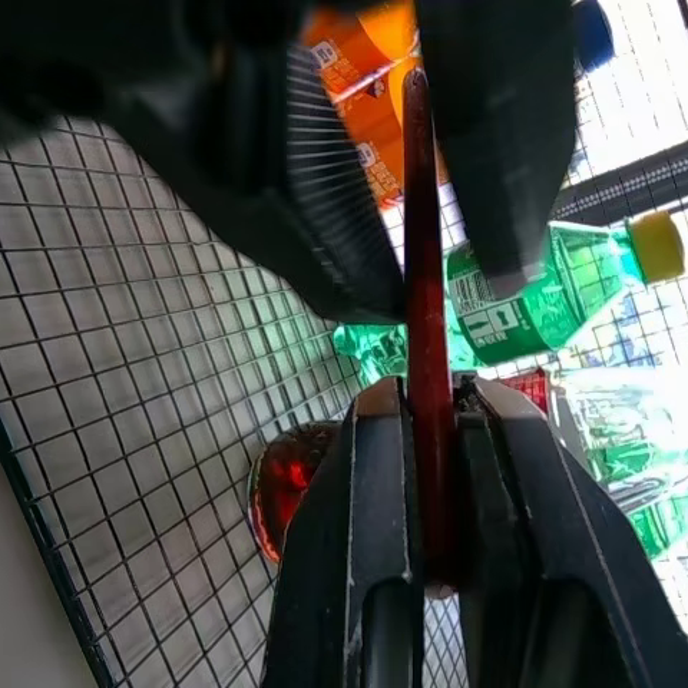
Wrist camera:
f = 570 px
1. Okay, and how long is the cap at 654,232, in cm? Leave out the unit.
2.8
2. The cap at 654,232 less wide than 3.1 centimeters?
yep
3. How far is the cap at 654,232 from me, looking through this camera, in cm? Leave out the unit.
22.8
